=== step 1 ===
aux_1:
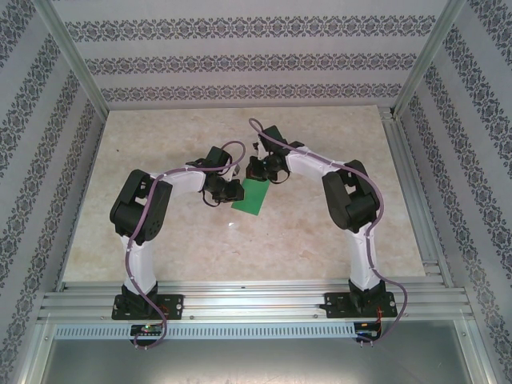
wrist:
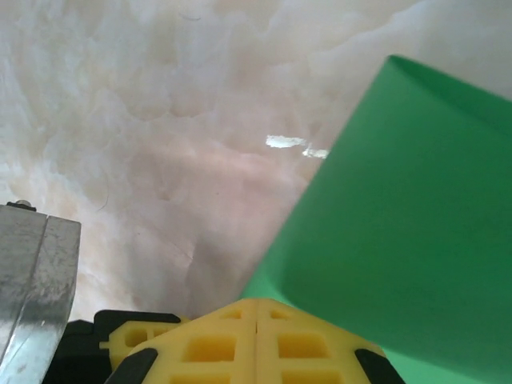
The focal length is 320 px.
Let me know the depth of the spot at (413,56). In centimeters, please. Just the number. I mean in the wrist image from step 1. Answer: 9.3
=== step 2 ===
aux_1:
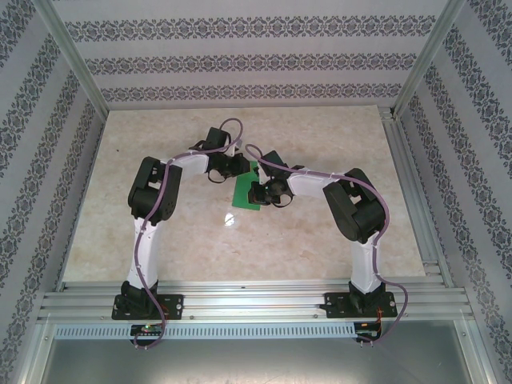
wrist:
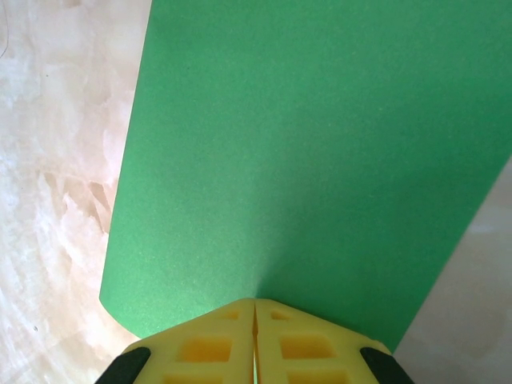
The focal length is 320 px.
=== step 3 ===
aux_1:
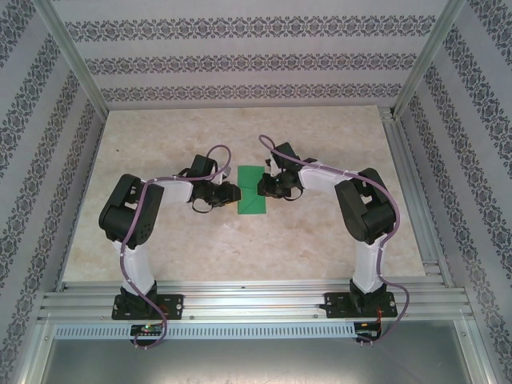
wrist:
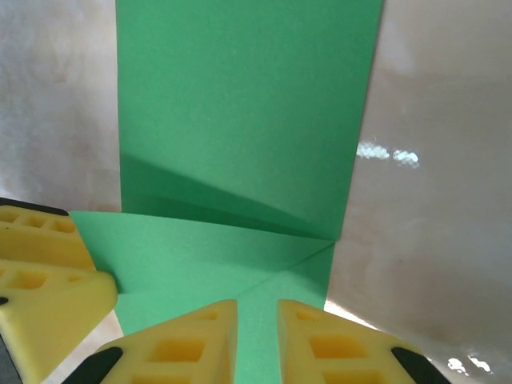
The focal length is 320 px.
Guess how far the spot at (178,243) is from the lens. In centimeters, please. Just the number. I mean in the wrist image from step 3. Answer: 12.2
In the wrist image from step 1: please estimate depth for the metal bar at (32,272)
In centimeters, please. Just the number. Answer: 6.7
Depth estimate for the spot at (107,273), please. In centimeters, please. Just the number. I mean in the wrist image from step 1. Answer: 20.9
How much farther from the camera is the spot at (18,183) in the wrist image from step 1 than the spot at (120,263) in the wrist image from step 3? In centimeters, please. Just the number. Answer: 13.5
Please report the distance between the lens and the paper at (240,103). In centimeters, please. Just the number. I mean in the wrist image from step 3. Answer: 10.4
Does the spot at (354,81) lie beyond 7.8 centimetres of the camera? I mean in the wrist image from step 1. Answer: yes
